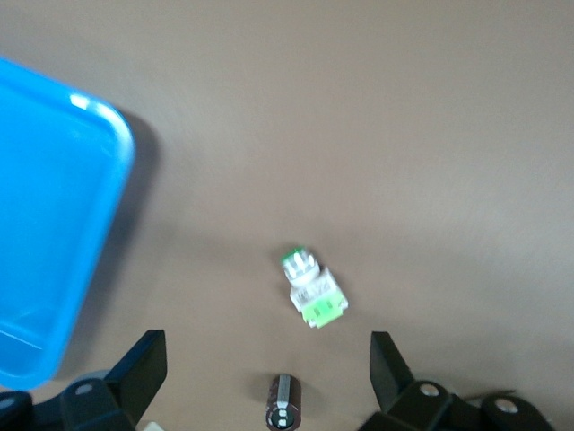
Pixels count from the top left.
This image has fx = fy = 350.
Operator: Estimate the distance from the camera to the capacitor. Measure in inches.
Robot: 10.9 in
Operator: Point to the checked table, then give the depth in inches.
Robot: No checked table in this image
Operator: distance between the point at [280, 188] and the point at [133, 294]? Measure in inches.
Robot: 6.6 in
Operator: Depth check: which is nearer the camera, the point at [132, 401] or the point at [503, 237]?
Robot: The point at [132, 401]
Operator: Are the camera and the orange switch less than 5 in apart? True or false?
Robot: Not in this picture
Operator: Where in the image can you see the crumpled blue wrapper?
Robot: Not visible
